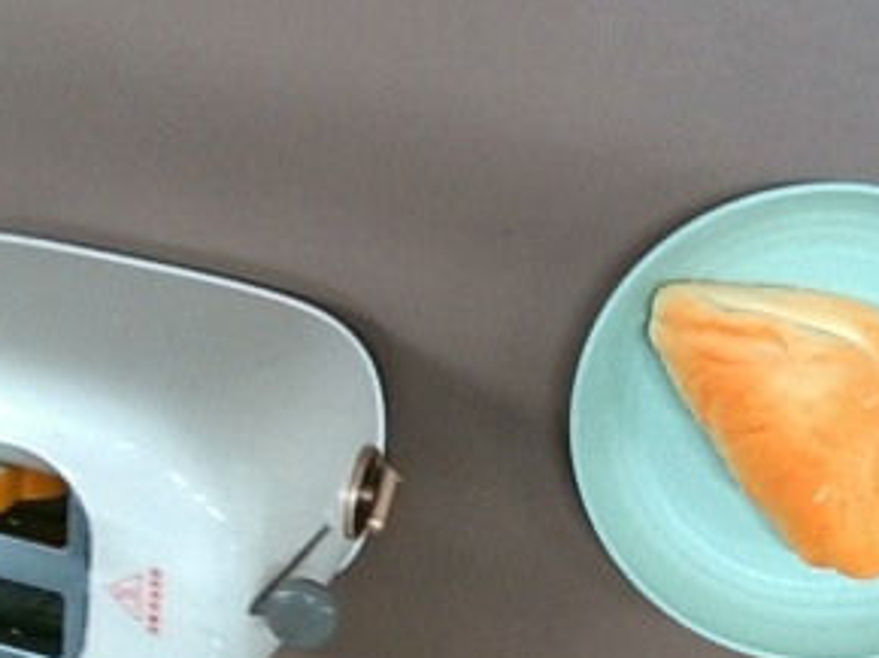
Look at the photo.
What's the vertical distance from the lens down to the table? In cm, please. The camera is at 47.2 cm.
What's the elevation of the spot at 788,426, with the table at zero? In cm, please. It's 4.7 cm up.
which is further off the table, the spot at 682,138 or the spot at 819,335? The spot at 819,335 is higher.
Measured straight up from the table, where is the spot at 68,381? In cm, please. Its height is 14.6 cm.
